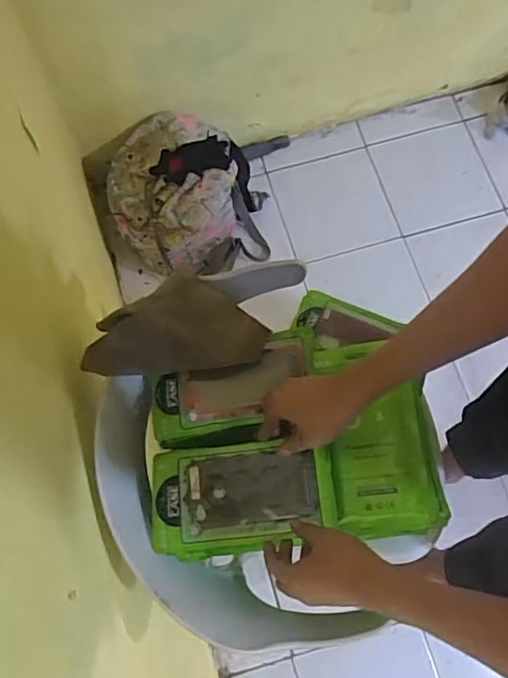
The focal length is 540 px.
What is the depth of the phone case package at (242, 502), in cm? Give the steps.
Endpoints: (150, 509), (334, 493)
Physical size ≈ 21.3 cm
Apparent size = √((334 - 150)² + (509 - 493)²) = 185 px
Depth = focal length × physical size / apparent size = 540 × 21.3 / 185 = 62.2 cm
